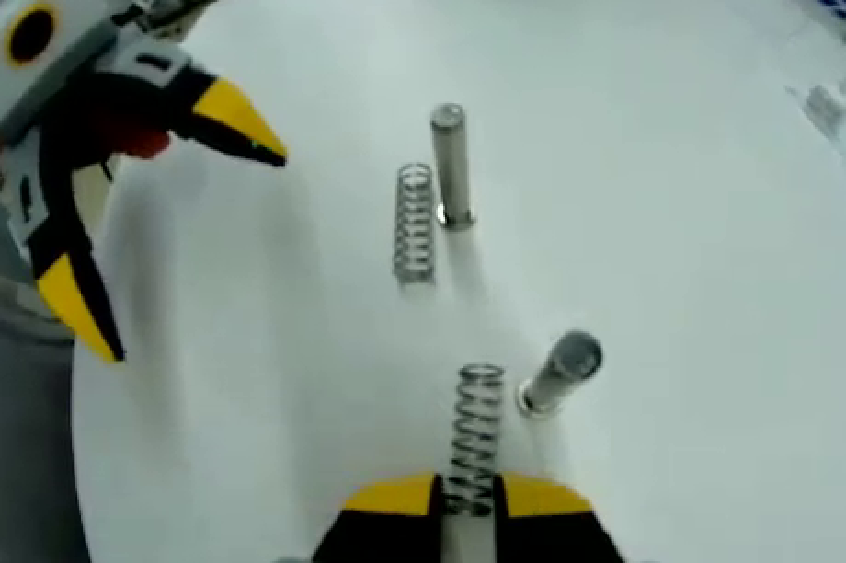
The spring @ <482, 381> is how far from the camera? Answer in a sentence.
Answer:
The spring @ <482, 381> appears at a camera distance of 13.6 cm.
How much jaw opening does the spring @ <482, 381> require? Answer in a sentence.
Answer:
Side to side, the width of the spring @ <482, 381> is about 1.6 cm.
